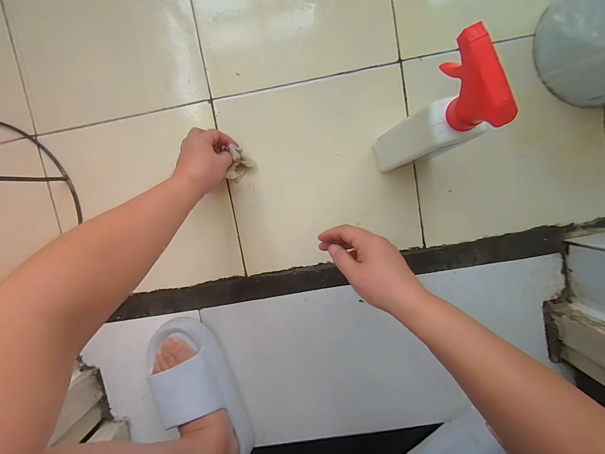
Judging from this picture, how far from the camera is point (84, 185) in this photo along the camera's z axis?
468 millimetres

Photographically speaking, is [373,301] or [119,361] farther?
[119,361]

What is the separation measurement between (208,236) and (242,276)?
88 mm

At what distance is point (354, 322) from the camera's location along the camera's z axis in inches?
18.42

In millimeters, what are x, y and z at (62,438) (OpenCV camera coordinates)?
(-358, 316, 419)

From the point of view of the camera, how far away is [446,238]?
0.463 metres

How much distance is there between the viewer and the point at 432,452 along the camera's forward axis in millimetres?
450

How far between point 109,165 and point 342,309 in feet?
1.490

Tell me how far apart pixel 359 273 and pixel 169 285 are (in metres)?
0.347

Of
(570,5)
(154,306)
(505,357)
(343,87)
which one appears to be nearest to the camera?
(505,357)

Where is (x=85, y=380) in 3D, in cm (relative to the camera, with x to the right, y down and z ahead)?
(-36.9, 26.1, 47.7)

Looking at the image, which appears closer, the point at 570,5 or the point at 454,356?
the point at 454,356

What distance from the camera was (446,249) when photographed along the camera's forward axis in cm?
45.6

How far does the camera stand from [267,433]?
1.617 ft

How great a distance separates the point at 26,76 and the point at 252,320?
54.5 centimetres

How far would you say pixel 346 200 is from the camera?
1.493 feet

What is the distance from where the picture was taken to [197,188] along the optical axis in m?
0.339

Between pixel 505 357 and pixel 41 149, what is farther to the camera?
pixel 41 149

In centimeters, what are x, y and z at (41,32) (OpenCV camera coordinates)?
(-42.0, -31.3, 45.1)

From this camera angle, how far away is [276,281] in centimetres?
47.3

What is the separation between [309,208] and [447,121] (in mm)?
245

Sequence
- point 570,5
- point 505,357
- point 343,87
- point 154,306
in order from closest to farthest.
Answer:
point 505,357 < point 570,5 < point 343,87 < point 154,306

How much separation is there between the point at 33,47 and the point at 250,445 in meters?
0.753
